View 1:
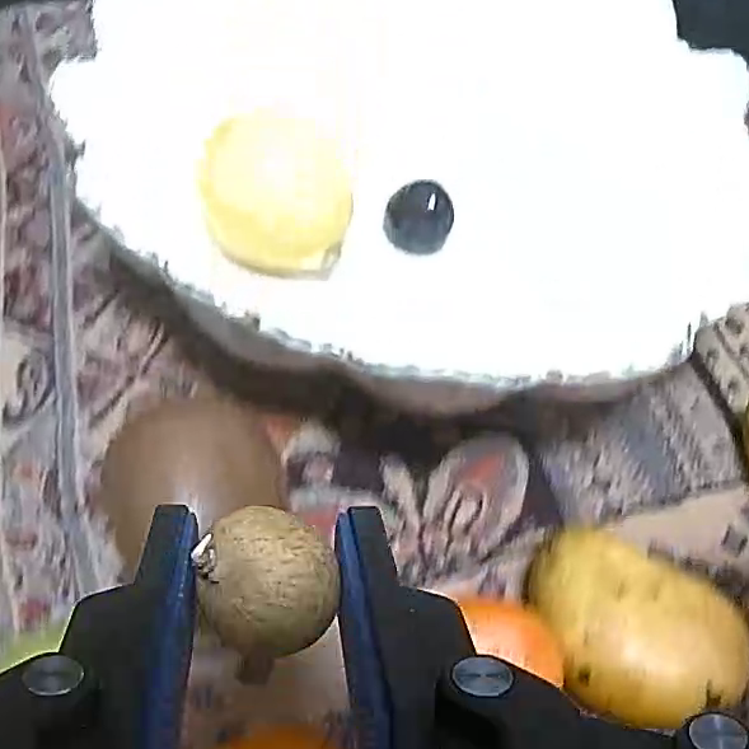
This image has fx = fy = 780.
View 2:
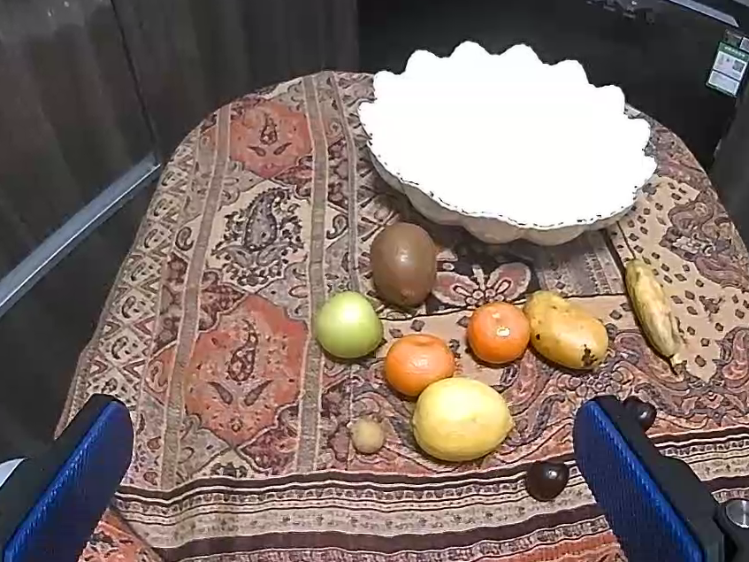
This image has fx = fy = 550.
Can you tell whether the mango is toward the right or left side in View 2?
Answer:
Right
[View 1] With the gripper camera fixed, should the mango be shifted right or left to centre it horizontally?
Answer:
Left
